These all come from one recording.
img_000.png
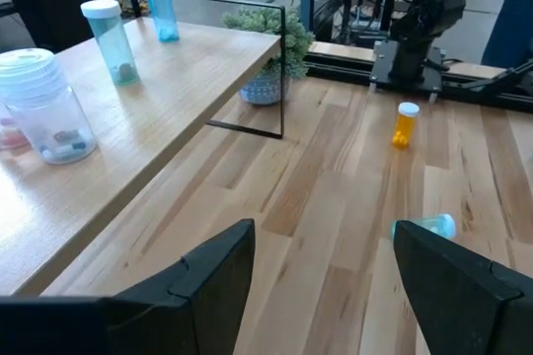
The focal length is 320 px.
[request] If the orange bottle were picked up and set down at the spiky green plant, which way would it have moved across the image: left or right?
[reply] left
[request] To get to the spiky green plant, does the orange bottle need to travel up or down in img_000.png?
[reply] up
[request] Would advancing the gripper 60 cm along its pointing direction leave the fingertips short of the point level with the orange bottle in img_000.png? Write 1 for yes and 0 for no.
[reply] 0
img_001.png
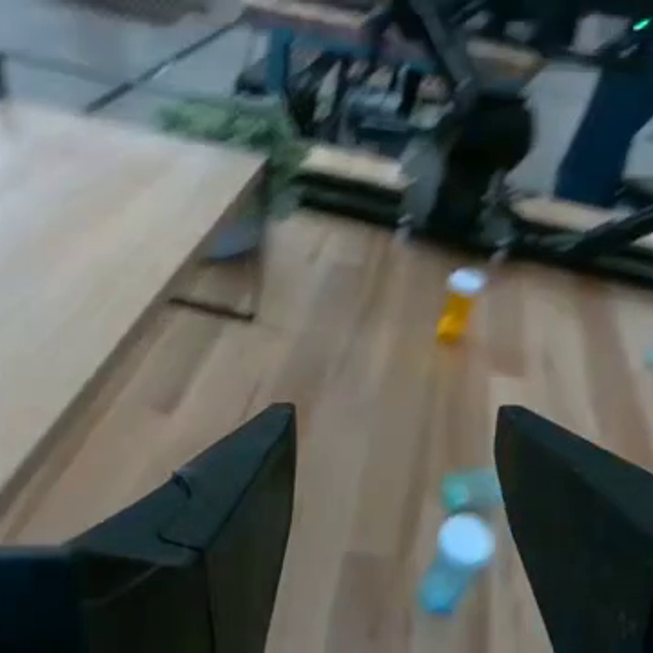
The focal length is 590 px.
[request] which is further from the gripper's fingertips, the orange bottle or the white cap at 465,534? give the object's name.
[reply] orange bottle
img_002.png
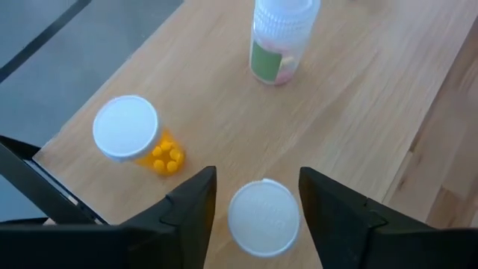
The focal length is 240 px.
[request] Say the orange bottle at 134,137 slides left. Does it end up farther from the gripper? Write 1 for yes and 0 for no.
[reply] 1
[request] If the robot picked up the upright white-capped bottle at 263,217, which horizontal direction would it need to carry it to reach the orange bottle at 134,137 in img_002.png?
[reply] left
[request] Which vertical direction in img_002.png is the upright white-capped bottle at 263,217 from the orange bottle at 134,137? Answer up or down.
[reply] down
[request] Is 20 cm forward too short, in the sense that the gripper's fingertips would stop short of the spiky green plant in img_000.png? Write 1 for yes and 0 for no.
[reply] 1
